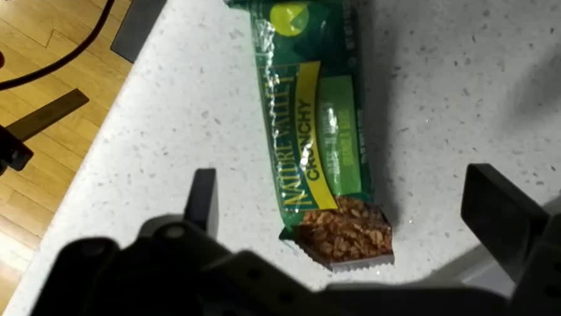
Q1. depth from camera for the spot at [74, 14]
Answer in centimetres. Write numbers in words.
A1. One hundred nine centimetres.

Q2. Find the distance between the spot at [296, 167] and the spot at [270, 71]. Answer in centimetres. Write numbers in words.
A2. Four centimetres.

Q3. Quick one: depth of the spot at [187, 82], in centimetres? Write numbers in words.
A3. Twenty centimetres.

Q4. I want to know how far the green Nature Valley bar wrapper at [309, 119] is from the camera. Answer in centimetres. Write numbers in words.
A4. Eighteen centimetres.

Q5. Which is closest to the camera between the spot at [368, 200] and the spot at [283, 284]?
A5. The spot at [283, 284].

